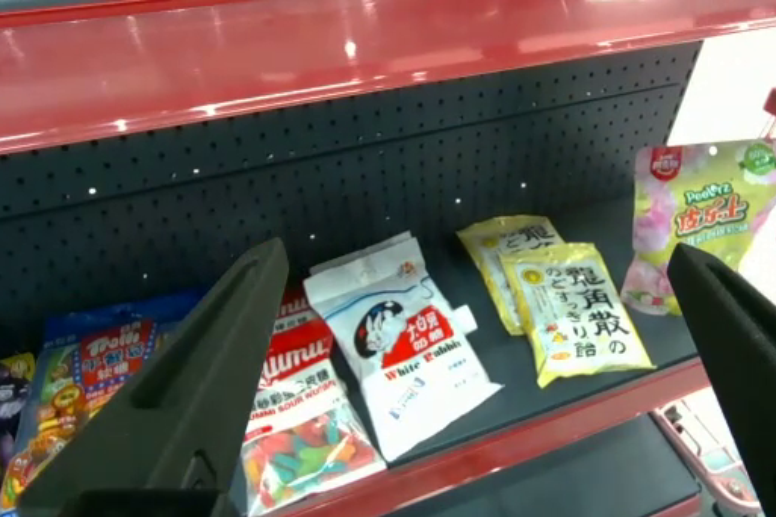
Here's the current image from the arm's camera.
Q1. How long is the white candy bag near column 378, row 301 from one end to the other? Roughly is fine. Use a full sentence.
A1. The actual length of the white candy bag near column 378, row 301 is close to 8 inches.

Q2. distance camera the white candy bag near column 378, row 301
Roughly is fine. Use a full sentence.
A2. Measured from the camera, the white candy bag near column 378, row 301 is 22 inches away.

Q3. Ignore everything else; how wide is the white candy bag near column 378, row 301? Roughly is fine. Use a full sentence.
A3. The width of the white candy bag near column 378, row 301 is 5 inches.

